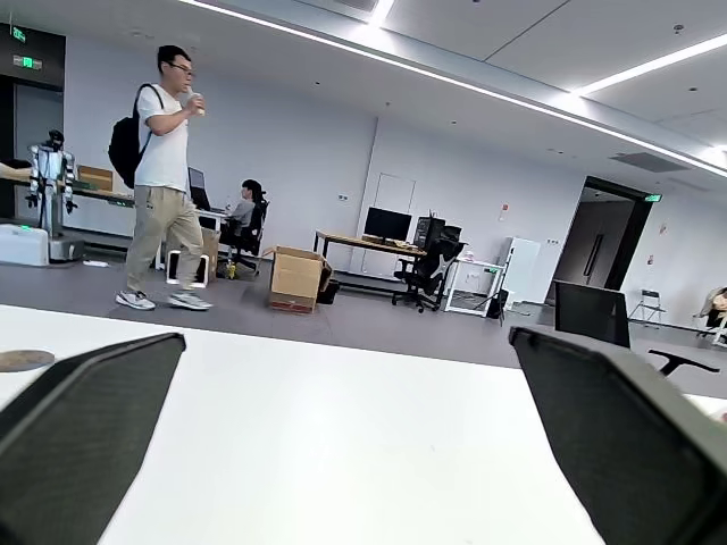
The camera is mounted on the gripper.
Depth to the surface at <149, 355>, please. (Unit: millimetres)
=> That's 83 mm.
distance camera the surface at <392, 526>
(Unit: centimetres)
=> Roughly 25.5 cm from the viewpoint.
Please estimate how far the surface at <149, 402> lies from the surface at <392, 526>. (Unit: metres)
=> roughly 0.235 m
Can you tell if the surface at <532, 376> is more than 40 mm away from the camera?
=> yes
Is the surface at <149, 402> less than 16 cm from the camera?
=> yes
